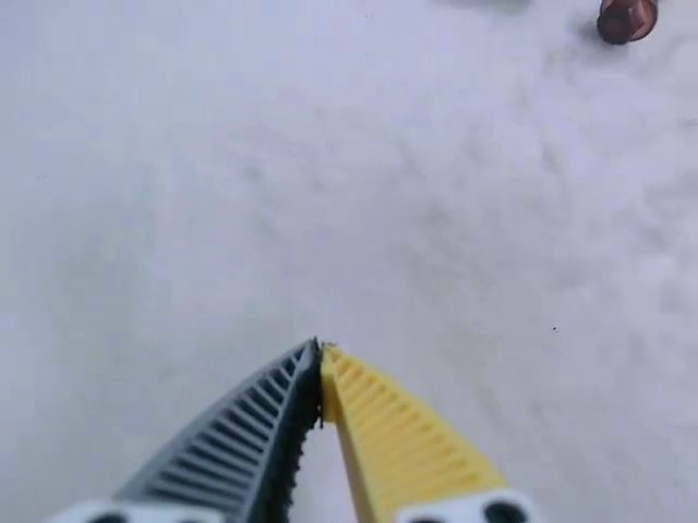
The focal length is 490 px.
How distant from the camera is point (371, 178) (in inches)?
6.86

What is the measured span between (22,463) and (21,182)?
0.105 m

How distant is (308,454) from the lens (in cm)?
14.8

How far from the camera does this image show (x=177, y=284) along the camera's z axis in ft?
0.561

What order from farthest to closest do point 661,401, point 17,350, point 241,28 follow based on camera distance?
point 241,28, point 17,350, point 661,401

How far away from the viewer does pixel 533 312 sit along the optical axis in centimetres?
15.2

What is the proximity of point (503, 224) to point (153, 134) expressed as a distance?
13.6 cm

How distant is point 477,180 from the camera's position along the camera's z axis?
6.61 inches

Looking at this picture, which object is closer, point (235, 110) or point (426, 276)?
point (426, 276)

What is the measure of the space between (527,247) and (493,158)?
1.33 inches

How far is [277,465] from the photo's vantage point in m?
0.088

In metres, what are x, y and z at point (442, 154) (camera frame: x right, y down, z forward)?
(0.032, -0.038, 0.173)

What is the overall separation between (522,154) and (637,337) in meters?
0.068

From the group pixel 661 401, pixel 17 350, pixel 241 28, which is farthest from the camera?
pixel 241 28

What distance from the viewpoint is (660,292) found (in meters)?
0.149

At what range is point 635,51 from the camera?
0.566ft

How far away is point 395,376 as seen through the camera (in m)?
0.152

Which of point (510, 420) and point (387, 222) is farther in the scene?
point (387, 222)

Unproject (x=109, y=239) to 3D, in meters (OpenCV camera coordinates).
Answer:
(-0.088, -0.009, 0.180)

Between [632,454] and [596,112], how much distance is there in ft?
0.358

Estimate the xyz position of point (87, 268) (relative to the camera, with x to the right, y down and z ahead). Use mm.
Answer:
(-94, 2, 177)

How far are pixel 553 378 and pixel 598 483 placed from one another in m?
0.029
